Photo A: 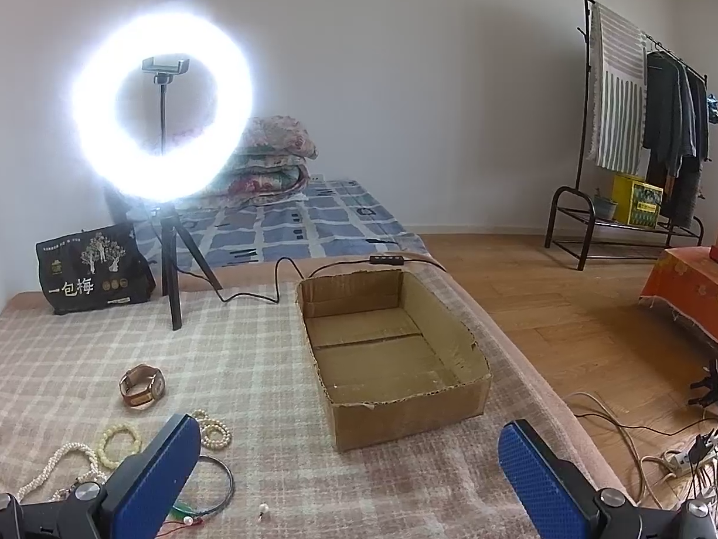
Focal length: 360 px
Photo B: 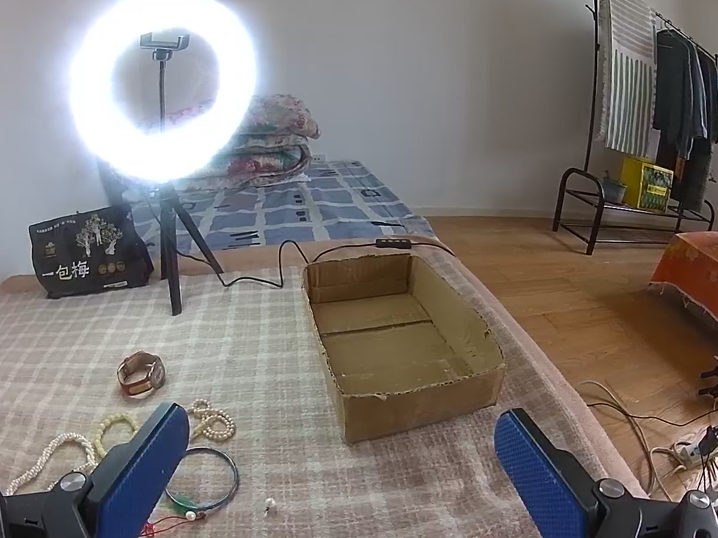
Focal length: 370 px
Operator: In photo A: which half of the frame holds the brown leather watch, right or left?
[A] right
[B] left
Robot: [B] left
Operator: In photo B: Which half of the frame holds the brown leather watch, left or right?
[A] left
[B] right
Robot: [A] left
